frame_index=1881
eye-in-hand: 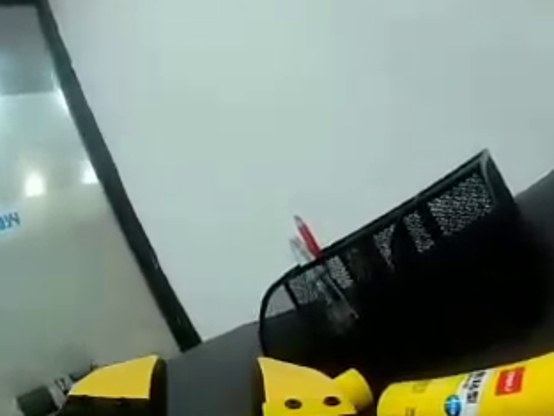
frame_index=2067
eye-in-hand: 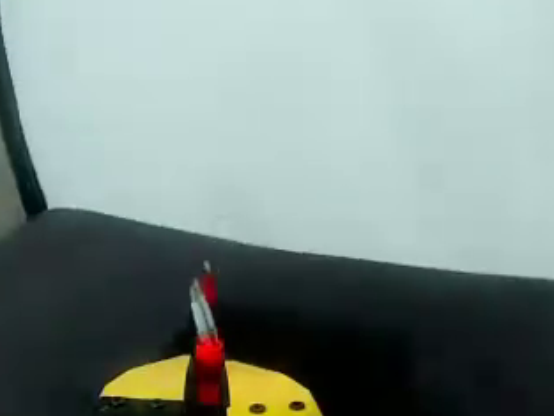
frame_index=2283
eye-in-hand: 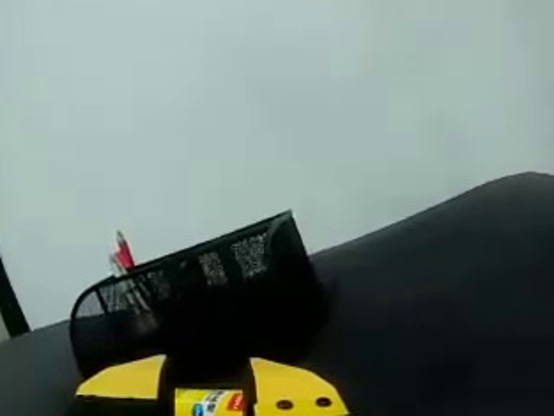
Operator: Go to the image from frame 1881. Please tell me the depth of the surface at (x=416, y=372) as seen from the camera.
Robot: In camera coordinates, the surface at (x=416, y=372) has a depth of 22.9 centimeters.
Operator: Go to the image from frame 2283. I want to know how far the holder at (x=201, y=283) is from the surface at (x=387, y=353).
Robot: distance from the holder at (x=201, y=283) to the surface at (x=387, y=353) is roughly 18.8 centimeters
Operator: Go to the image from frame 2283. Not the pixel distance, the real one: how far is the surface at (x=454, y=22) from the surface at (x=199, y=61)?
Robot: The segment joining the surface at (x=454, y=22) and the surface at (x=199, y=61) has a length of 46.8 centimeters.
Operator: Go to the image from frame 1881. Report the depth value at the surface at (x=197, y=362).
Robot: The distance between the lens and the surface at (x=197, y=362) is 72.1 centimeters.
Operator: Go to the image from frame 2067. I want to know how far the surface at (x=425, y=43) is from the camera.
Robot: The z-distance from the camera to the surface at (x=425, y=43) is 42.3 centimeters.
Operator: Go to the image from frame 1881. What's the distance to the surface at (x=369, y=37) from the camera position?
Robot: In camera coordinates, the surface at (x=369, y=37) has a depth of 57.0 centimeters.
